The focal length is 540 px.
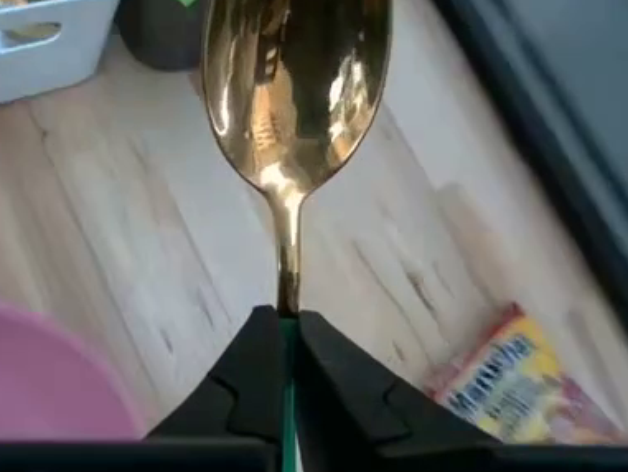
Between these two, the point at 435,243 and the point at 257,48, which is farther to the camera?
the point at 435,243

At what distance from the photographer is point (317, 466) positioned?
8.1 centimetres

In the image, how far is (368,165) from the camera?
373mm

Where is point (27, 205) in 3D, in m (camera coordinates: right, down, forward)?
(-0.152, -0.016, 0.266)

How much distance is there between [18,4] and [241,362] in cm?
30.1

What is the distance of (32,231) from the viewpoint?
0.26 meters

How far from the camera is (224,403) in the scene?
0.07 meters

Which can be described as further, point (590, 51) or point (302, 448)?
point (590, 51)

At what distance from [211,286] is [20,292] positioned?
0.330 ft

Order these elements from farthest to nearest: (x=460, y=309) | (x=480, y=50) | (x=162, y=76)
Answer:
(x=480, y=50), (x=460, y=309), (x=162, y=76)

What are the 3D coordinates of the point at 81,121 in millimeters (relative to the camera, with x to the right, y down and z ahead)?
(-134, -66, 294)

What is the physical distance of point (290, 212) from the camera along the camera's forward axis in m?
0.11

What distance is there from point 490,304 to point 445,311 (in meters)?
0.04

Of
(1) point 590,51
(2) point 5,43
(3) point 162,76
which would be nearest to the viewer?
(2) point 5,43

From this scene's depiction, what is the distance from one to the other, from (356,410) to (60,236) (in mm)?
247

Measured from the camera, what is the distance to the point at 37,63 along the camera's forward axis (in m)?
0.26

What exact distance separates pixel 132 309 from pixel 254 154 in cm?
19.7

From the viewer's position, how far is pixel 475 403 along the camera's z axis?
1.016 ft

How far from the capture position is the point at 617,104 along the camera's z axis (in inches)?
82.95

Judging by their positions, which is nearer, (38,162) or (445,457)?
(445,457)

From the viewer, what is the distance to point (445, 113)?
1.382 feet

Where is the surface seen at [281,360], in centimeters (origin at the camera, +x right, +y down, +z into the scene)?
(-0.5, 1.9, 8.0)

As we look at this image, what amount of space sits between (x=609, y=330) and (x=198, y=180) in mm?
319
